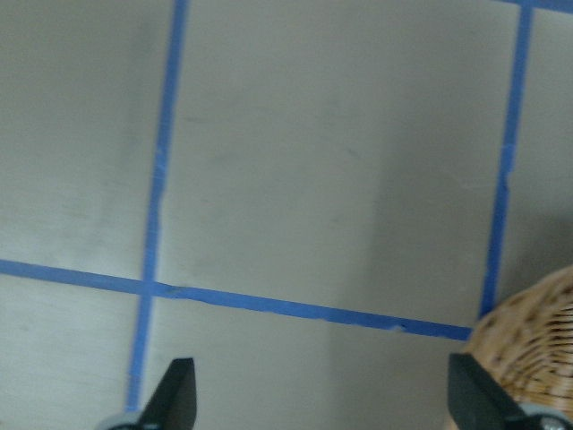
The distance from the fingertips to the basket at (522, 342) is 12.3 centimetres.
